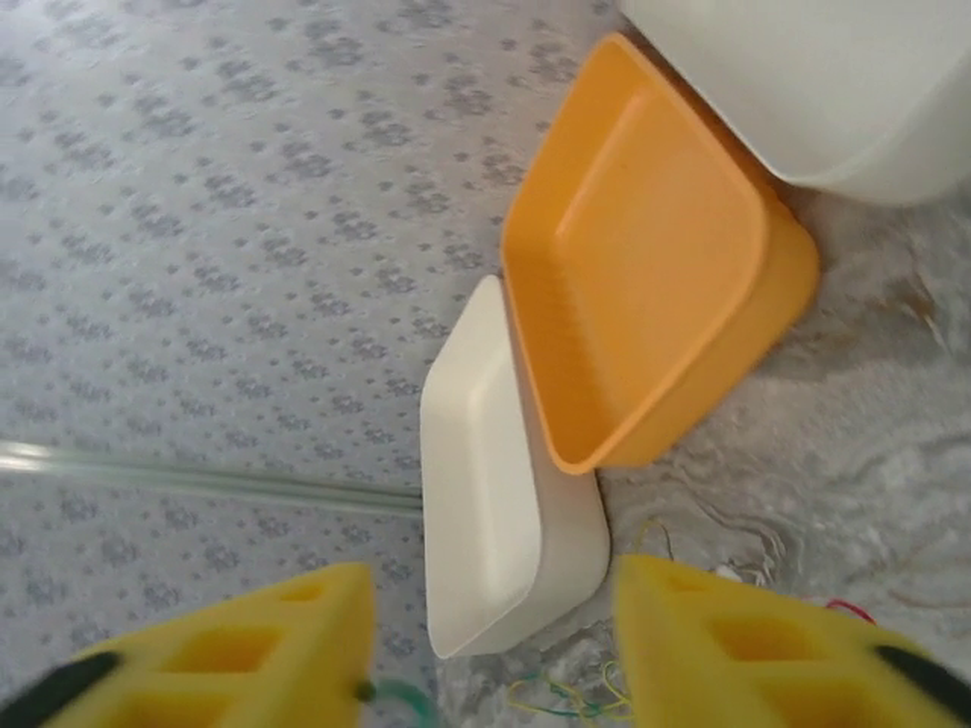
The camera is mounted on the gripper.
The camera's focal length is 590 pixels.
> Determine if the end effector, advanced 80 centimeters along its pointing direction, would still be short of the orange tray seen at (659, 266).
Nope.
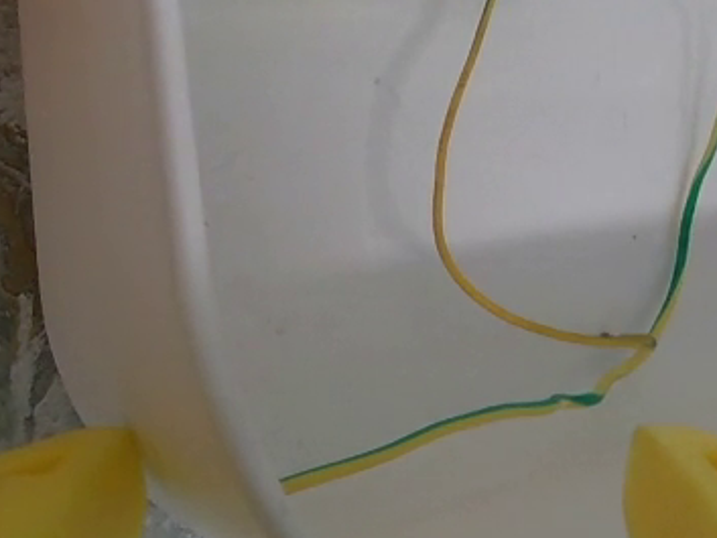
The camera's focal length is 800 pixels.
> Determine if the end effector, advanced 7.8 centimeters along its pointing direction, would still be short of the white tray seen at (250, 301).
Nope.
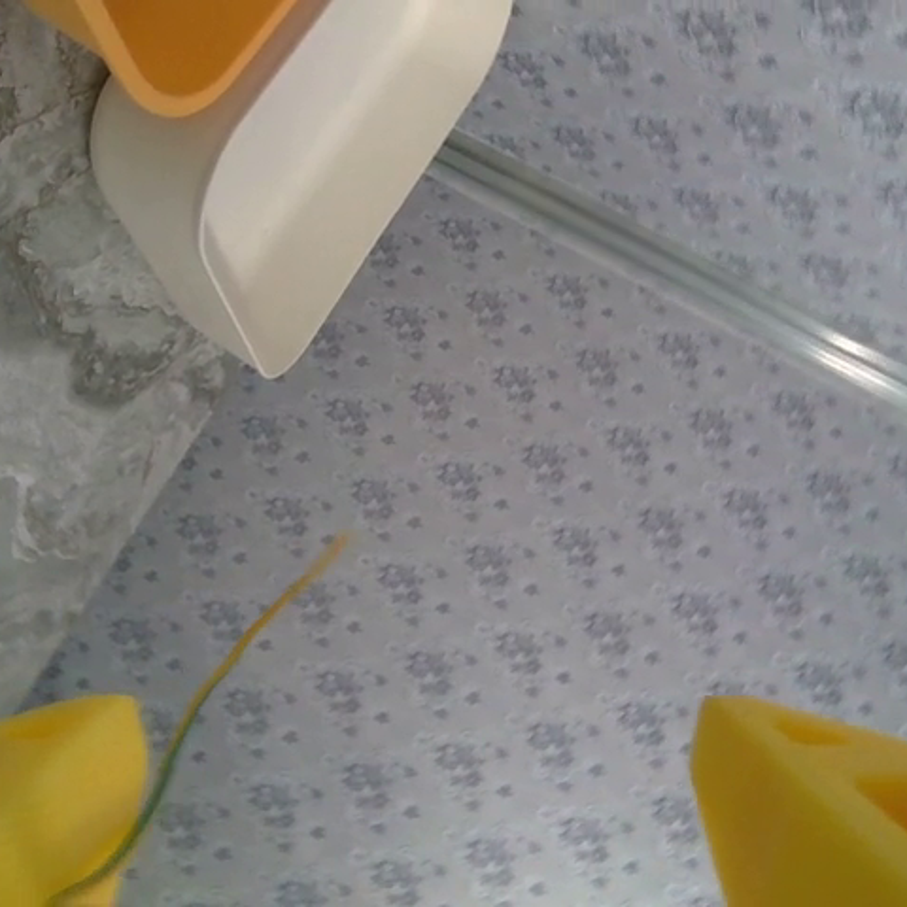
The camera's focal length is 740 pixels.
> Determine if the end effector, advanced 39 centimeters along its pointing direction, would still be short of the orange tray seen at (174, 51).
Nope.
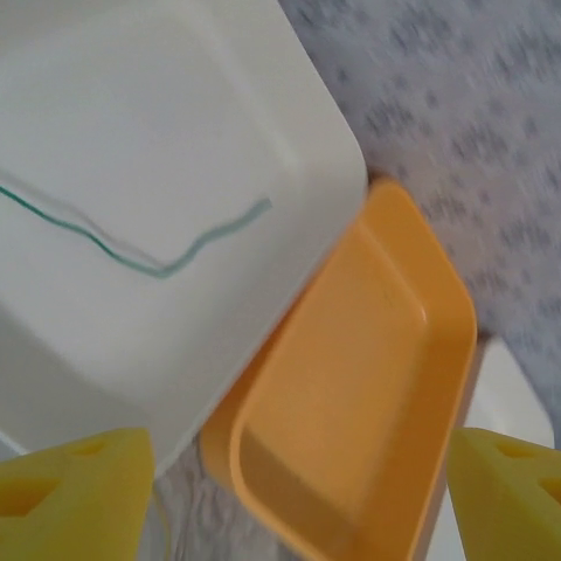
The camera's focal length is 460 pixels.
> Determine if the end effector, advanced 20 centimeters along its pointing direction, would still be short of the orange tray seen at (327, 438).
Yep.
